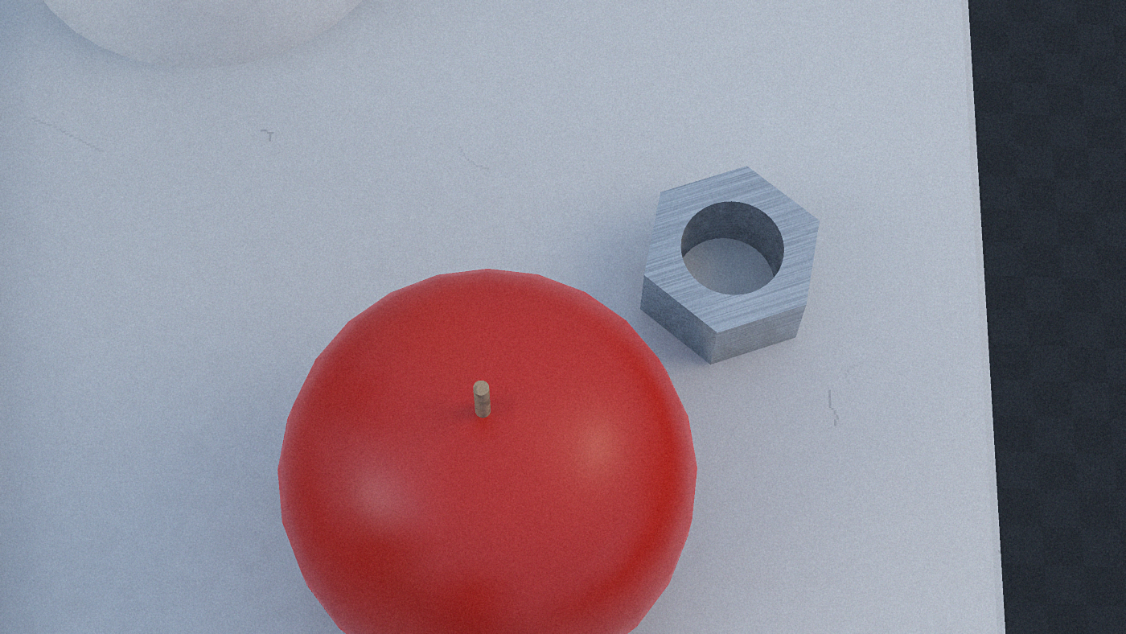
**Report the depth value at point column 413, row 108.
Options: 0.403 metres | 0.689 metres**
0.403 metres

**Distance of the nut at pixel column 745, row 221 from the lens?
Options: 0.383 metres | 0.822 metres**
0.383 metres

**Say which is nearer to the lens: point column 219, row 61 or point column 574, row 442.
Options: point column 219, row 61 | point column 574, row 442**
point column 574, row 442

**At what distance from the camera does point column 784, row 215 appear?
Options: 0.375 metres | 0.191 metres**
0.375 metres

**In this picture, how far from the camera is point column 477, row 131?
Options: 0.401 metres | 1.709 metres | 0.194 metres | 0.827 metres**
0.401 metres

